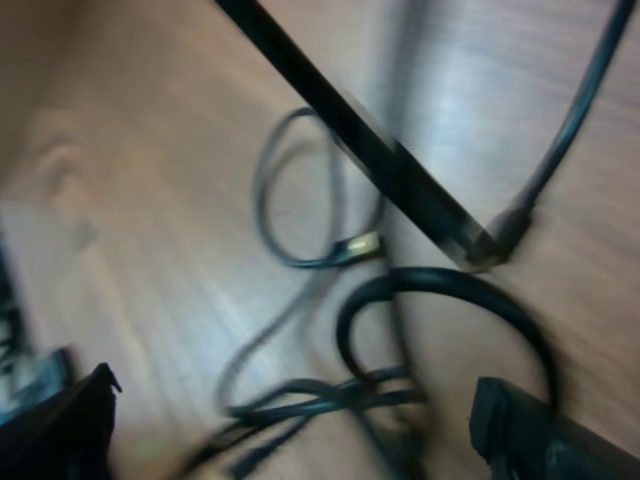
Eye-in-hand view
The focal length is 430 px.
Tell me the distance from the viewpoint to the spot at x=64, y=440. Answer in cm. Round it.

About 7 cm.

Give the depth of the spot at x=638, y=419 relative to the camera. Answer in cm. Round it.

About 19 cm.

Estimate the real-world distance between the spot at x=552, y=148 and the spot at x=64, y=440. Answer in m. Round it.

About 0.24 m.

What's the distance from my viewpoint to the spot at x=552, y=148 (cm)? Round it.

About 23 cm.

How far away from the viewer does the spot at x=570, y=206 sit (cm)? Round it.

About 22 cm.

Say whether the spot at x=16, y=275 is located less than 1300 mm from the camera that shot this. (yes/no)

Yes.

